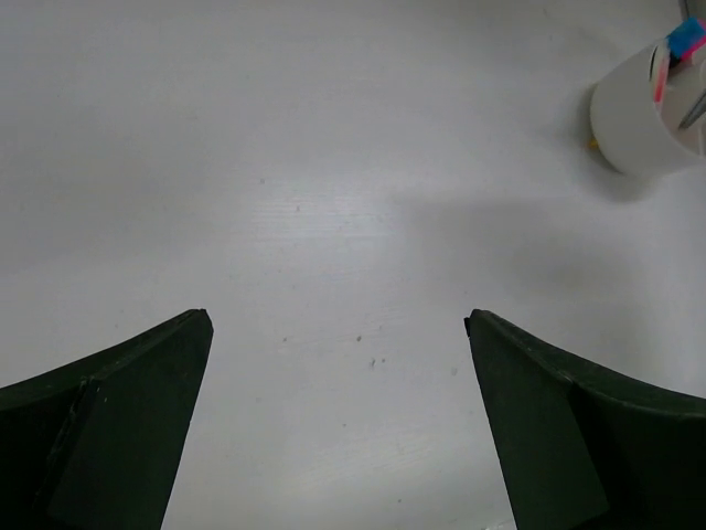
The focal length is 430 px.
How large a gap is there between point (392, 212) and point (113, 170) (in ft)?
0.84

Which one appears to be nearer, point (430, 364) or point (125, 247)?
point (125, 247)

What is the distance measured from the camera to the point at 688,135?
0.48 metres

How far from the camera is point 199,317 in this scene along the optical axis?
0.14 meters

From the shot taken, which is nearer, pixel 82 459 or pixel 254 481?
pixel 82 459

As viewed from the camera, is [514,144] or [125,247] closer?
[125,247]

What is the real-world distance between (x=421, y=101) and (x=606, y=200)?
27.3cm

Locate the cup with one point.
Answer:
(638, 110)

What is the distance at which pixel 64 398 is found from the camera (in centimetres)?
7.7

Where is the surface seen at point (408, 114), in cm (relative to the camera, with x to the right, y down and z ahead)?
(5.6, -16.8, 46.2)

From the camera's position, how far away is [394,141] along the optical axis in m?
0.45

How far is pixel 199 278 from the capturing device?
373mm

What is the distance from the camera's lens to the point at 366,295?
16.58 inches

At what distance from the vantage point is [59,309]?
0.34 metres

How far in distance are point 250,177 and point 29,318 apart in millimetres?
209

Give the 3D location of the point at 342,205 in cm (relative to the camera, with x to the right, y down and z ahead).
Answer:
(-1.3, -6.4, 42.4)

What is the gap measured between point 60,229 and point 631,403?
397 millimetres

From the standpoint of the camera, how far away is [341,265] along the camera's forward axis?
41.6 cm
